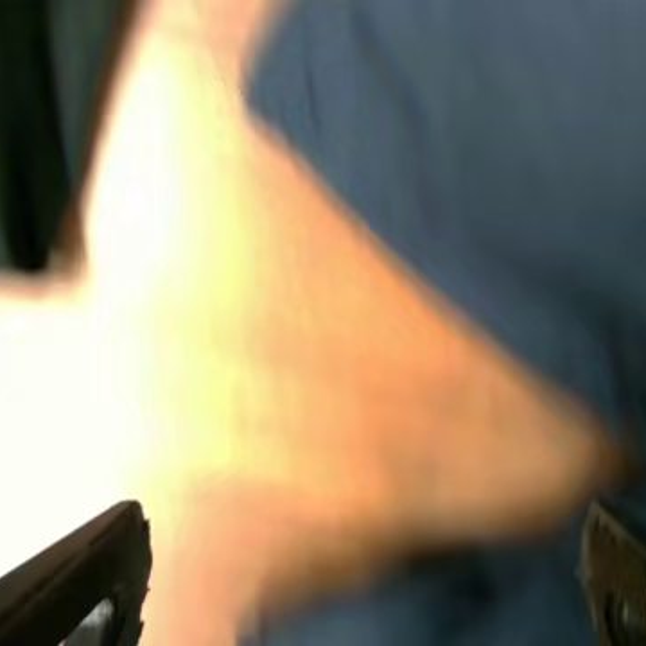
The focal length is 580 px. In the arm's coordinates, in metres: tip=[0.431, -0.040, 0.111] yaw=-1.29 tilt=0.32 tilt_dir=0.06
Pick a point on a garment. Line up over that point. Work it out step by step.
Garment: at (643, 169)
Spot straight below the gripper: (343, 370)
Offset right in the picture ~ 0.108 m
Offset up in the picture ~ 0.074 m
Picture right, in the arm's axes = (cos(yaw), sin(yaw)) = (cos(-1.29), sin(-1.29)) = (0.277, -0.961)
Picture up, in the arm's axes = (-sin(yaw), cos(yaw)) = (0.961, 0.277)
Move = offset right * picture right + offset up * picture up = 0.108 * (0.277, -0.961) + 0.074 * (0.961, 0.277) = (0.101, -0.083) m
Goal = tip + move = (0.431, -0.040) + (0.101, -0.083) = (0.532, -0.123) m
Distance to move = sqrt(0.101**2 + (-0.083)**2) = 0.131 m
Lined up before the move (within 0.02 m)? 0.131 >= 0.02, so no
